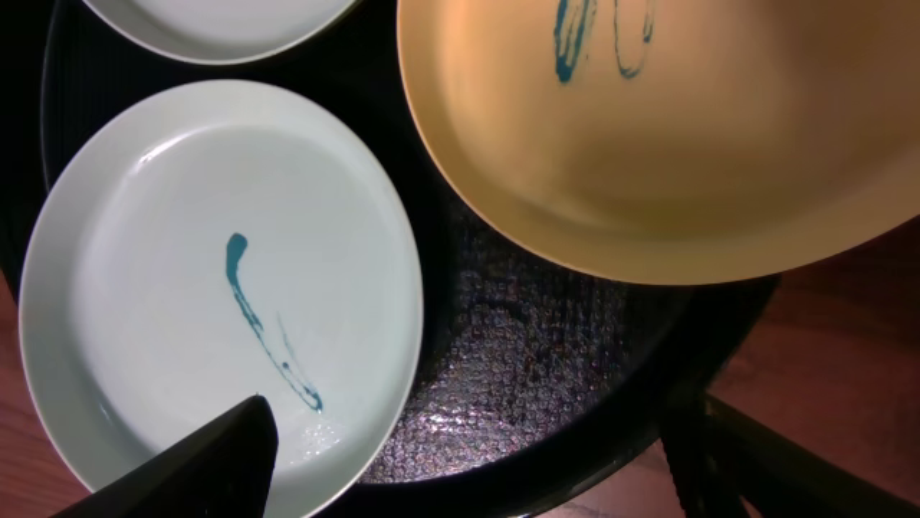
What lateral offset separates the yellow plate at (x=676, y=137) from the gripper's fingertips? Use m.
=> 0.071 m right
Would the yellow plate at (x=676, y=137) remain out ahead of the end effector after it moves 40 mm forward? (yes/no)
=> yes
